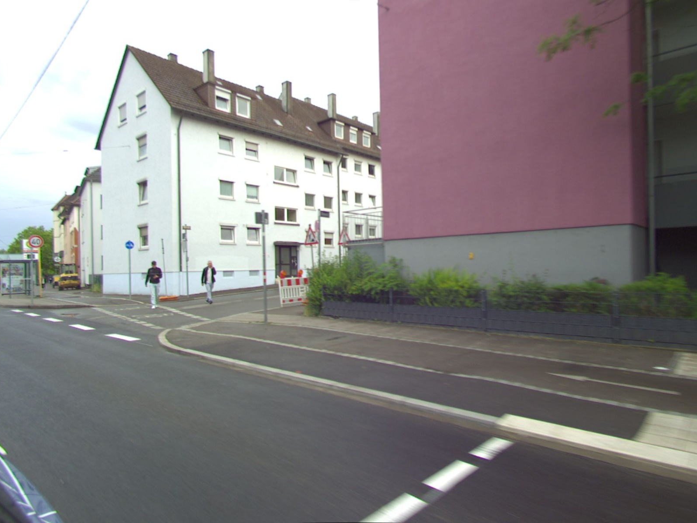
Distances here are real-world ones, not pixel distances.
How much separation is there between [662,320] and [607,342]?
919 mm

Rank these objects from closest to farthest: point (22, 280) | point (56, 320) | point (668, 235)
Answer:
point (668, 235), point (56, 320), point (22, 280)

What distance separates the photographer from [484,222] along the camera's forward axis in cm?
1033

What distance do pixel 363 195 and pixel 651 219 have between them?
28793mm

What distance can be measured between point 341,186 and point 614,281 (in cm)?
2661

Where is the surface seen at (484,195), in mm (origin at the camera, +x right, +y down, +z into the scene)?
(3258, -1522, 10340)

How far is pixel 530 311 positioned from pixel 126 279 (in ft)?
84.9

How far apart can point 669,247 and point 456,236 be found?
5163 millimetres

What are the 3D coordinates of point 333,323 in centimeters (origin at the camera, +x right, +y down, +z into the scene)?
(-37, 150, 1078)

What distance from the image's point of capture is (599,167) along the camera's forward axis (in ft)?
28.5

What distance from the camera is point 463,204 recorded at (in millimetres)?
10699

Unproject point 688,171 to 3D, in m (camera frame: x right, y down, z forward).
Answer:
(8.07, -2.06, 10.15)

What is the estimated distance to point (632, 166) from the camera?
326 inches

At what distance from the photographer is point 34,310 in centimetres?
1870

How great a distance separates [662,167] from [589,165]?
11.8ft

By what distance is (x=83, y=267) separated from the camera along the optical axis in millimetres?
46300

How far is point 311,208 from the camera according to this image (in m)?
31.4

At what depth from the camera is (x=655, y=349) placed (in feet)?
23.3

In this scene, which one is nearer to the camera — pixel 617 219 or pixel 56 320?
pixel 617 219

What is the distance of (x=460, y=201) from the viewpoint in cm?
1076

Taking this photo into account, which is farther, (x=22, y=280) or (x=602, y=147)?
(x=22, y=280)

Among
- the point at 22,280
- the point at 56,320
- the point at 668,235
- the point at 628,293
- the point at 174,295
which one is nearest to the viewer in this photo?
the point at 628,293

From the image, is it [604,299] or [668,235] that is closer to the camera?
[604,299]
